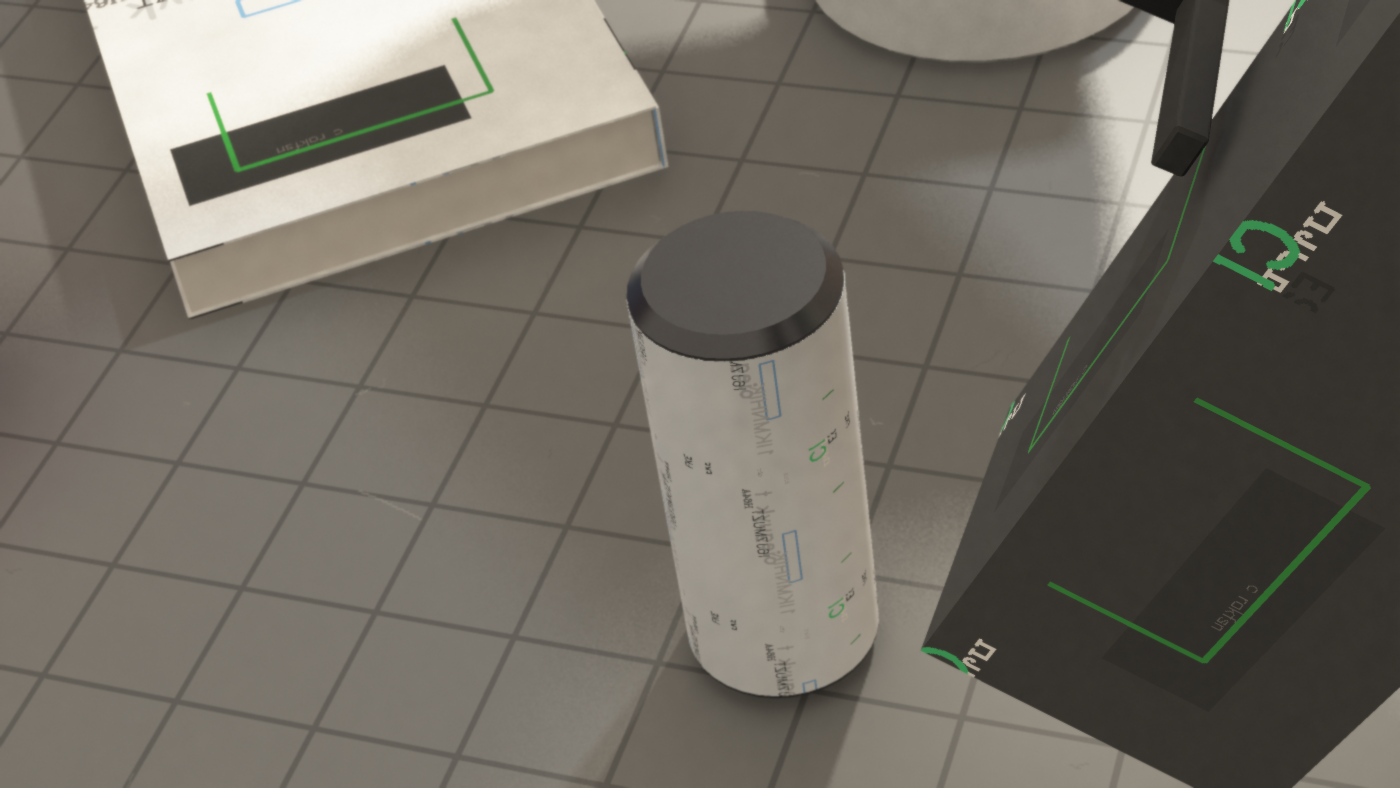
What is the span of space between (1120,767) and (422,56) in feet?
1.209

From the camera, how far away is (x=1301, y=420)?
39.3 centimetres

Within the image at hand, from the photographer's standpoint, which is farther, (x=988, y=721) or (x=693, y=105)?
(x=693, y=105)

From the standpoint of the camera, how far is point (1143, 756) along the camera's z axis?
46.7 cm

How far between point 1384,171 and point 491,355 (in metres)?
0.467

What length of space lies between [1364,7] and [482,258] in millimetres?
497

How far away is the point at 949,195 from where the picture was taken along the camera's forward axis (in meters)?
0.822

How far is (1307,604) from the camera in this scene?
423 millimetres

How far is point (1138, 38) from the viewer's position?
87.1 cm

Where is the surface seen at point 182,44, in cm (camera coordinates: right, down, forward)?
(-18.4, -12.4, 89.0)

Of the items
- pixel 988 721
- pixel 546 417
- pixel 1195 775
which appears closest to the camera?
pixel 1195 775

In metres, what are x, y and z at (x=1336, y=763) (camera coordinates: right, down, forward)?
(0.163, 0.095, 0.642)

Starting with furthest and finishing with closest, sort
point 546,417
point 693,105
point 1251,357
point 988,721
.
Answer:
point 693,105 → point 546,417 → point 988,721 → point 1251,357

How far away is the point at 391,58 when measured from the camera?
34.21 inches

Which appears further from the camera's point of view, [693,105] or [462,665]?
[693,105]

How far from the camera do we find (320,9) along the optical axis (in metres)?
0.896

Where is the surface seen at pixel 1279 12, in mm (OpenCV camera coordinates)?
(202, -133, 872)

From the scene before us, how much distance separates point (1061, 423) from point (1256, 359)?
5.7cm

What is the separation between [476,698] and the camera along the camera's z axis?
0.691m

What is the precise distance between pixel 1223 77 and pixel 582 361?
0.245 metres

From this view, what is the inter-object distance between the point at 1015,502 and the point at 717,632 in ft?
0.748

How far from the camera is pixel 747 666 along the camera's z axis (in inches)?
26.25
